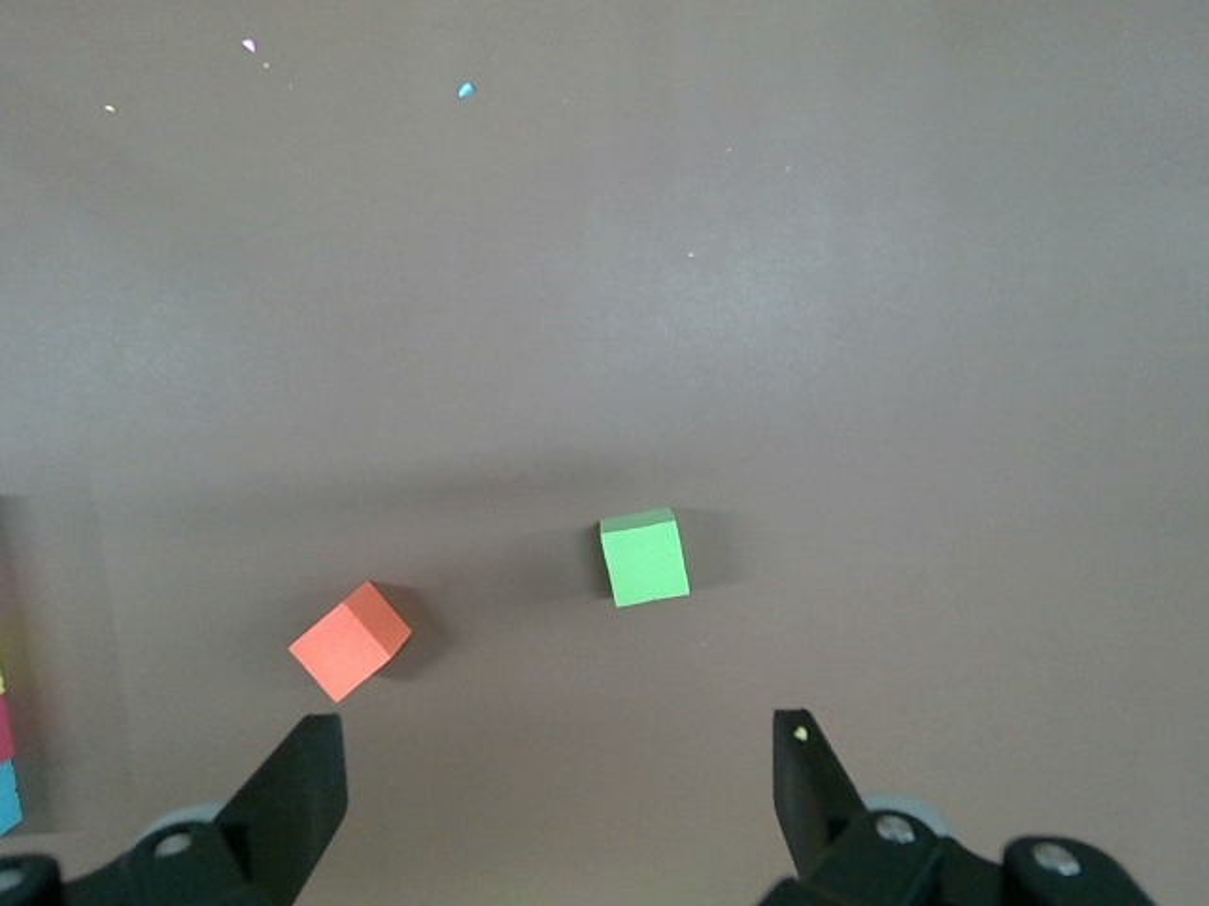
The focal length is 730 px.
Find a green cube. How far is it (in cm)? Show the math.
Location: (645, 559)
Endpoints: (605, 565), (685, 550)
Size in pixels = √((685 - 605)² + (565 - 550)²) = 81 px
Real size ≈ 6.2 cm
Depth = focal length · real size / size in pixels = 730 · 6.2 / 81 = 55.9 cm
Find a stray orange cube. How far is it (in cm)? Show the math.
Location: (350, 640)
Endpoints: (329, 614), (378, 671)
Size in pixels = √((378 - 329)² + (671 - 614)²) = 75 px
Real size ≈ 6.0 cm
Depth = focal length · real size / size in pixels = 730 · 6.0 / 75 = 58.4 cm
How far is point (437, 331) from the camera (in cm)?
60.3
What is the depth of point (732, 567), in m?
0.62
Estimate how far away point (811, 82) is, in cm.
57.3
